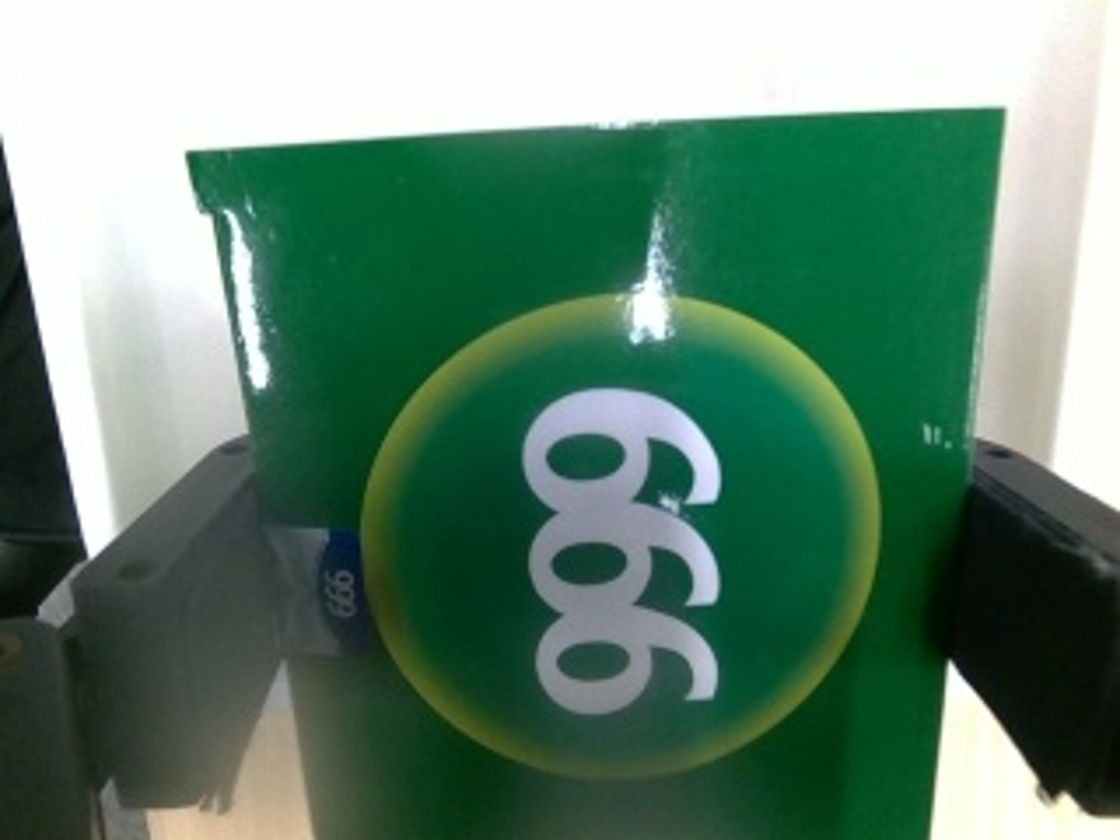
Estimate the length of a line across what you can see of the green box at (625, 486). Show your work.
True size ≈ 7.2 cm
Endpoints: (263, 500), (966, 473)
Apparent size = √((966 - 263)² + (500 - 473)²) = 704 px
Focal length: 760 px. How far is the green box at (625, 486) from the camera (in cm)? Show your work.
Depth = focal length × true size / apparent size = 760 × 7.2 / 704 = 7.8 cm
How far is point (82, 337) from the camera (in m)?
0.262
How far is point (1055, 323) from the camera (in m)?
0.246
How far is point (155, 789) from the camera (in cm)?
6.9
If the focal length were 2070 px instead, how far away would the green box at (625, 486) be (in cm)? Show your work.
Depth = focal length × true size / apparent size = 2070 × 7.2 / 704 = 21.2 cm
